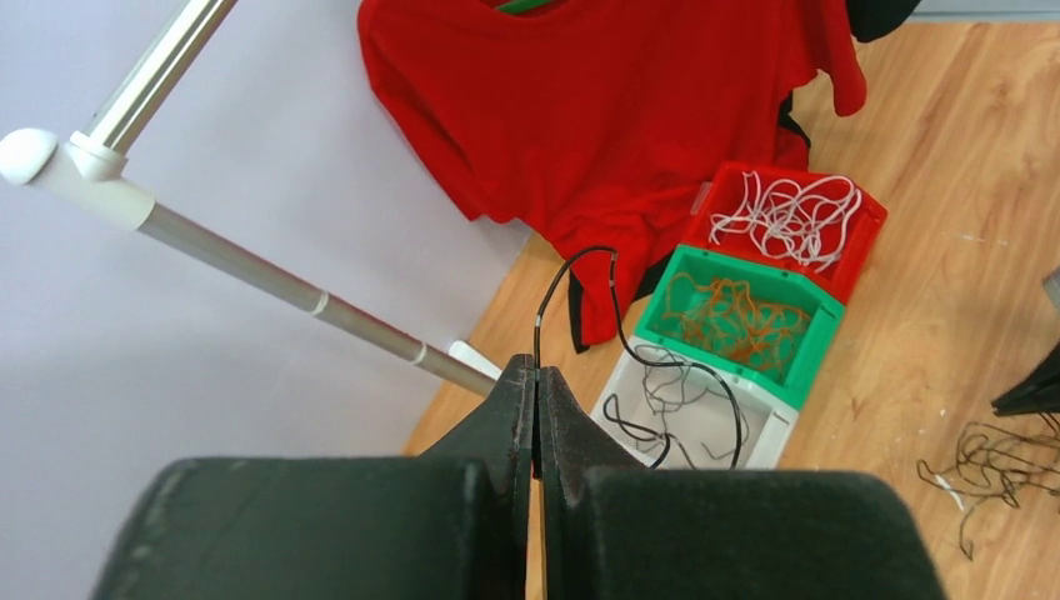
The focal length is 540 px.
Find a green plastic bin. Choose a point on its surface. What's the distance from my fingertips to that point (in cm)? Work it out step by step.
Where the fingertips would meet: pixel (537, 372), depth ~ 14.9 cm
Green plastic bin: pixel (781, 286), depth ~ 56.3 cm
Ahead = object depth - fingertip depth = 56.3 - 14.9 = 41.4 cm
Right of the fingertips ~ 25.4 cm
Down from the fingertips ~ -3.8 cm
Straight-line distance = sqrt(ahead**2 + right**2 + down**2) = sqrt(41.4**2 + 25.4**2 + (-3.8)**2) = 48.7 cm
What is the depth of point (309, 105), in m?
0.544
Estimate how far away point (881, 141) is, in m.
0.641
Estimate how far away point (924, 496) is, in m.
0.483
